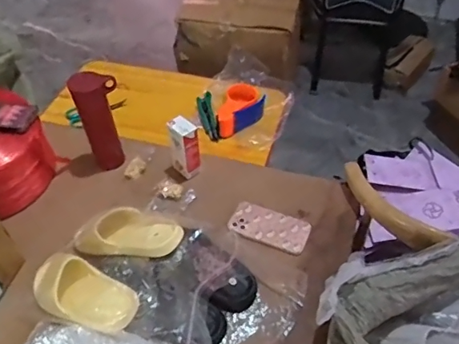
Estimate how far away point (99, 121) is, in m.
0.966
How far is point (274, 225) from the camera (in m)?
0.949
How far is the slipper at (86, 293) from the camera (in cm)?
78.8
